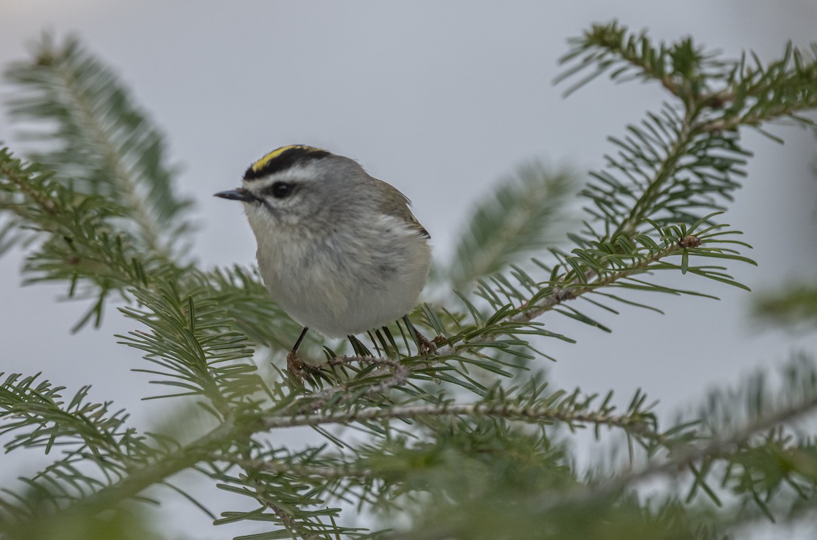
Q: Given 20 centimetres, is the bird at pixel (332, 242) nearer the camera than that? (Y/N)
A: N
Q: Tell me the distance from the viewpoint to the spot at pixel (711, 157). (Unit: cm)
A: In camera coordinates, the spot at pixel (711, 157) has a depth of 27.5 centimetres.
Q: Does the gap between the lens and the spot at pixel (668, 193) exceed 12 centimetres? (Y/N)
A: Y
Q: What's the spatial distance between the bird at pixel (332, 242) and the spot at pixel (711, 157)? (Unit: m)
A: The spot at pixel (711, 157) lies at a distance from the bird at pixel (332, 242) of about 0.100 metres.
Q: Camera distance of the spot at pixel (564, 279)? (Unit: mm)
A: The range from the camera to the spot at pixel (564, 279) is 254 millimetres.
